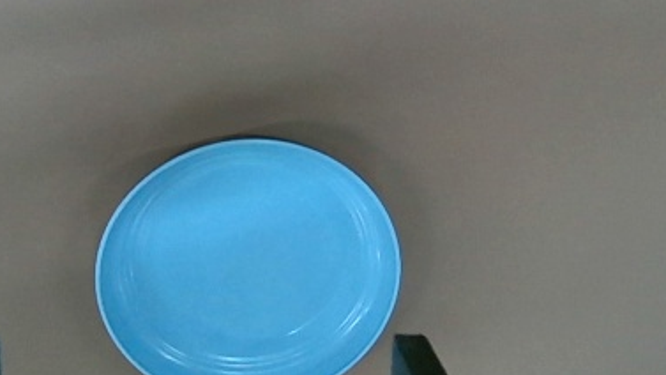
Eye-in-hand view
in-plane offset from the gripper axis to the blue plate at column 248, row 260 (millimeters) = 15 to the right, then 77 down
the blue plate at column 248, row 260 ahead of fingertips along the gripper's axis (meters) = 0.29
